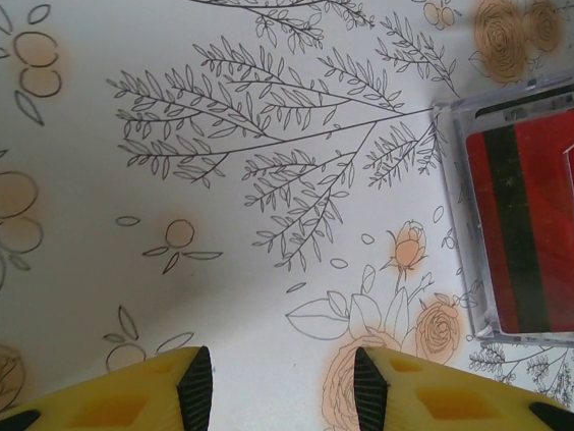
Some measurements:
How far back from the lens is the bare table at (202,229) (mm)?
116

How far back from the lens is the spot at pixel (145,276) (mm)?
108

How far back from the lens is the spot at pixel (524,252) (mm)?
159

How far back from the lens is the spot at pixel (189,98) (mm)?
116

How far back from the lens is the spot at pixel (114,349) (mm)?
103

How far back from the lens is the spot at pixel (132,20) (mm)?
109

